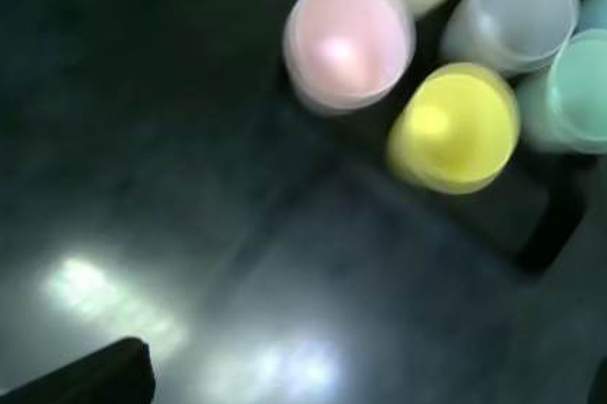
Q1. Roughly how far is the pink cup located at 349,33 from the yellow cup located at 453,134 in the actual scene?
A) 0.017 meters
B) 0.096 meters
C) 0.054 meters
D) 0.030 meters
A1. B)

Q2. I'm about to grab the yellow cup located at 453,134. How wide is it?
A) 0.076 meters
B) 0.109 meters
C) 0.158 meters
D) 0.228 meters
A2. A)

